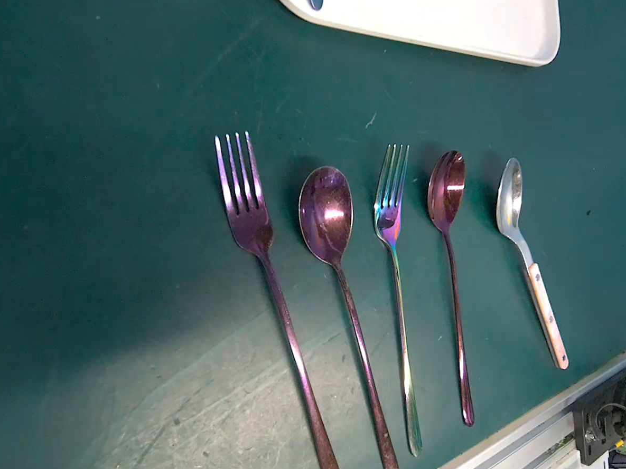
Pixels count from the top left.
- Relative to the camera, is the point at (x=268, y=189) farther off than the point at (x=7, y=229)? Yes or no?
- yes
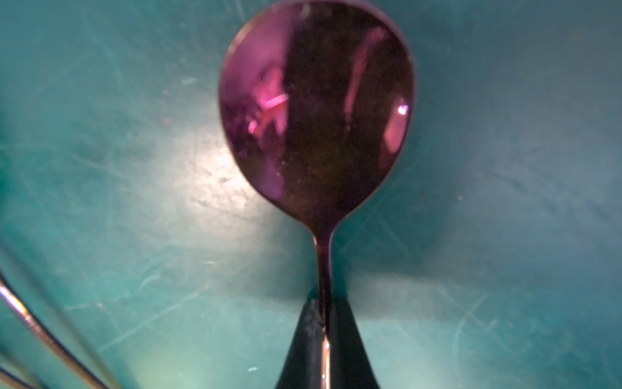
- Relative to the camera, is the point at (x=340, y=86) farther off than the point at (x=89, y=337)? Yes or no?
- no
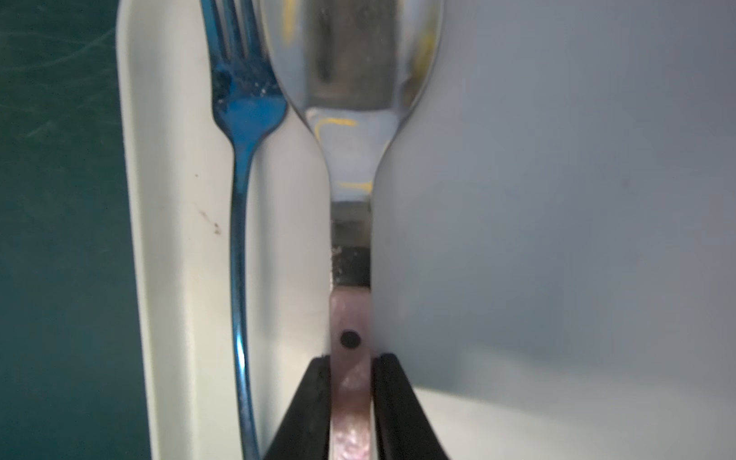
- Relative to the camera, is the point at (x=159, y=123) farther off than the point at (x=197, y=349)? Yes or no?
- no
